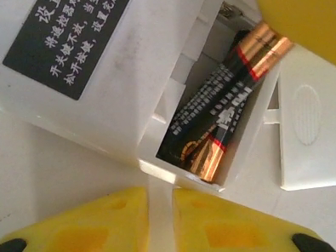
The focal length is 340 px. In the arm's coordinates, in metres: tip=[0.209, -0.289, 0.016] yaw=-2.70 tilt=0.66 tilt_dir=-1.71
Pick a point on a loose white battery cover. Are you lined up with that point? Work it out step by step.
Loose white battery cover: at (317, 121)
Spot straight below the gripper: (157, 201)
Gap right in the image ≈ 0.054 m
Gap up in the image ≈ 0.021 m
Image right, in the arm's axes = (cos(yaw), sin(yaw)) = (cos(-2.70), sin(-2.70)) = (-0.904, -0.427)
Image up, in the arm's axes = (-sin(yaw), cos(yaw)) = (0.427, -0.904)
Move = gap right × image right + gap up × image up = 0.054 × (-0.904, -0.427) + 0.021 × (0.427, -0.904) = (-0.040, -0.042) m
Target = tip + move = (0.209, -0.289) + (-0.040, -0.042) = (0.169, -0.331) m
Length of the move = √((-0.040)² + (-0.042)²) = 0.058 m
Lined up (within 0.02 m)? 0.058 ≥ 0.02, so no
